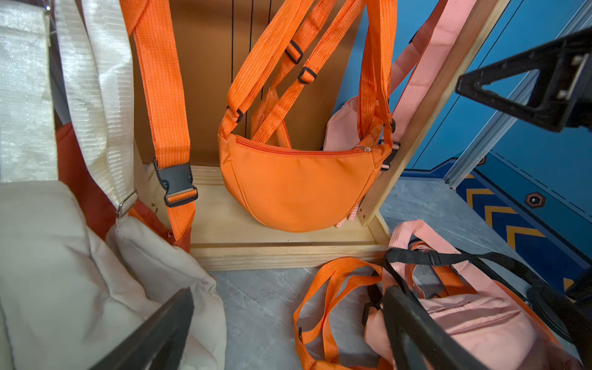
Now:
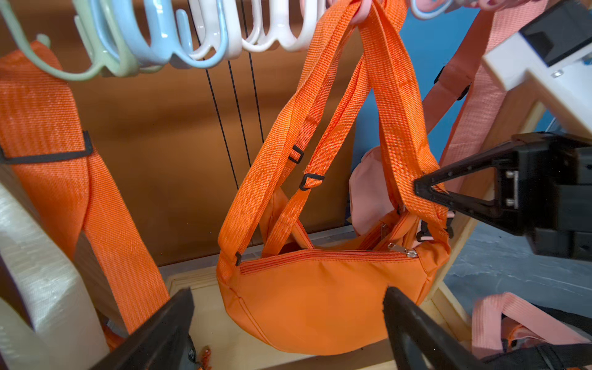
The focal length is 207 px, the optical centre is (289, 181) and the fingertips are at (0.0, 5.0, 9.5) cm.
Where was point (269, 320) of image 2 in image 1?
[252, 191]
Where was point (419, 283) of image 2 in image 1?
[367, 173]
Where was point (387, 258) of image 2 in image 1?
[349, 153]
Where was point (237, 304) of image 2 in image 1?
[229, 165]
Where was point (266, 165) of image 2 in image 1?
[273, 37]
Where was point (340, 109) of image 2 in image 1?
[340, 16]
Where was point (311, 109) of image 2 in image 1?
[315, 10]
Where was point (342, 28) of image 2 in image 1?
out of view
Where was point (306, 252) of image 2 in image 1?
[287, 150]
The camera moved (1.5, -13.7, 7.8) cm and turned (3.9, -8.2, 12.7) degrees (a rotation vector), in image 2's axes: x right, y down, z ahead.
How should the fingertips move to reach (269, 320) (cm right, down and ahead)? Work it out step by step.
Match in image 1: (252, 191)
Lens distortion: small, but non-square pixels can throw off triangulation
Estimated depth ≈ 29.1 cm
Right of the camera ≈ -2.8 cm
Down from the camera ≈ 18.2 cm
Offset = (right, down, depth) - fingertips = (-2.8, 18.2, 29.1) - (0.0, 5.0, 9.5) = (-2.8, 13.2, 19.6) cm
If I closed now, would that point be between the fingertips? no
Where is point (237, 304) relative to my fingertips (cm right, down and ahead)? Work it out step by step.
Match in image 1: (229, 165)
Lens distortion: small, but non-square pixels can throw off triangulation
Estimated depth ≈ 27.6 cm
Right of the camera ≈ -6.9 cm
Down from the camera ≈ 15.3 cm
Offset = (right, down, depth) - fingertips = (-6.9, 15.3, 27.6) - (0.0, 5.0, 9.5) = (-6.9, 10.3, 18.1) cm
If I closed now, would that point be between the fingertips? no
